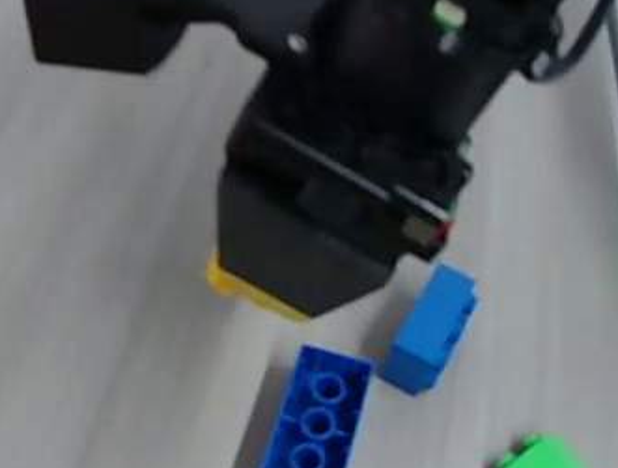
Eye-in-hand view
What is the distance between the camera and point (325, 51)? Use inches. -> about 8.2 in
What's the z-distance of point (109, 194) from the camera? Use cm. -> about 38.0 cm
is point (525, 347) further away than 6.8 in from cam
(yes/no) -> yes
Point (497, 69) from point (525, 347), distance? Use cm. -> about 19.2 cm
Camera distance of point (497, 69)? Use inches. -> about 7.6 in
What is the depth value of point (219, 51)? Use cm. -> about 45.4 cm
